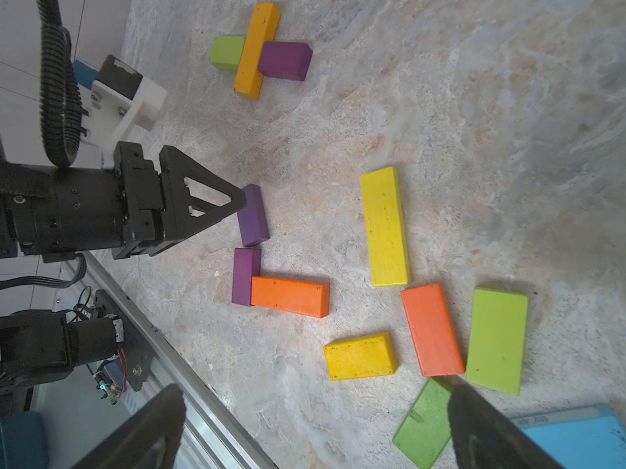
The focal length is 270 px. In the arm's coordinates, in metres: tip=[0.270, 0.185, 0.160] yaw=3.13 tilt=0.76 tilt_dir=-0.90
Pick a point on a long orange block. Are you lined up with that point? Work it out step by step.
Long orange block: pixel (290, 297)
Going straight down, the gripper lands at: (409, 328)
Error right in the picture ≈ -0.114 m
Error up in the picture ≈ 0.016 m
Picture right, in the arm's axes = (cos(yaw), sin(yaw)) = (cos(3.13), sin(3.13)) = (-1.000, 0.012)
Picture up, in the arm's axes = (-sin(yaw), cos(yaw)) = (-0.012, -1.000)
Move = error right × picture right + error up × picture up = -0.114 × (-1.000, 0.012) + 0.016 × (-0.012, -1.000) = (0.114, -0.017) m
Goal = tip + move = (0.270, 0.185) + (0.114, -0.017) = (0.384, 0.168) m
Length of the move = √(0.114² + (-0.017)²) = 0.115 m
Lined up (within 0.02 m)? 0.115 ≥ 0.02, so no
